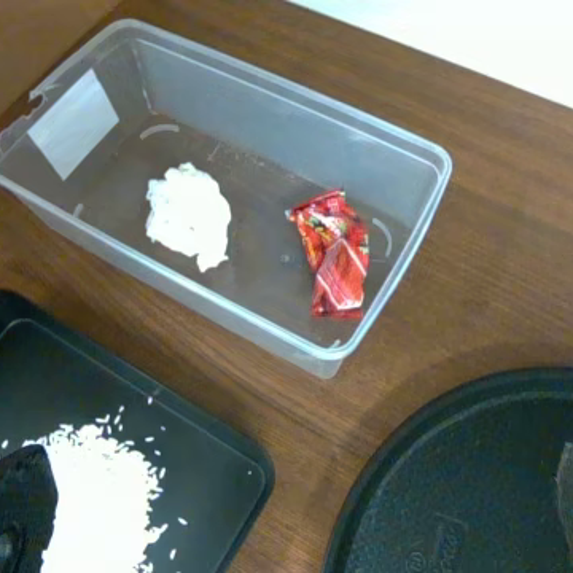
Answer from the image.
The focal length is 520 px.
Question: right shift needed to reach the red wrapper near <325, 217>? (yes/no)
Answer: Yes.

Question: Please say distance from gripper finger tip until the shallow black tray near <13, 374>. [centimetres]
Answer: Approx. 38.6 centimeters.

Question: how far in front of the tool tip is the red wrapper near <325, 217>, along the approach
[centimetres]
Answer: Approx. 34.4 centimeters.

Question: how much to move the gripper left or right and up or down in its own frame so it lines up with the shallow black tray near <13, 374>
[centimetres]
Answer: 23.3 centimeters left and 16.6 centimeters down.

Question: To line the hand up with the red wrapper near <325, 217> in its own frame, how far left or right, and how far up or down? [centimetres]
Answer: 1.2 centimeters right and 6.6 centimeters down.

